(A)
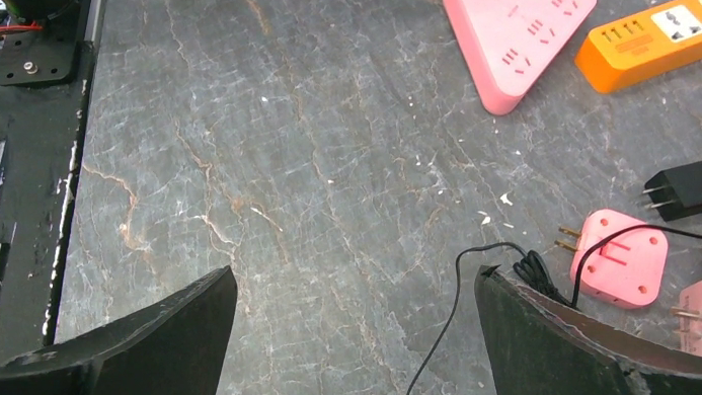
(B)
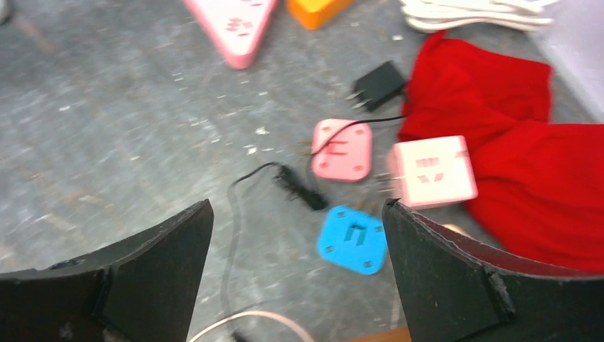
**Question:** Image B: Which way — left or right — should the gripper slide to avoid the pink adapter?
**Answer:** Left.

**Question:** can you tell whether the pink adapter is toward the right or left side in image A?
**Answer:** Right.

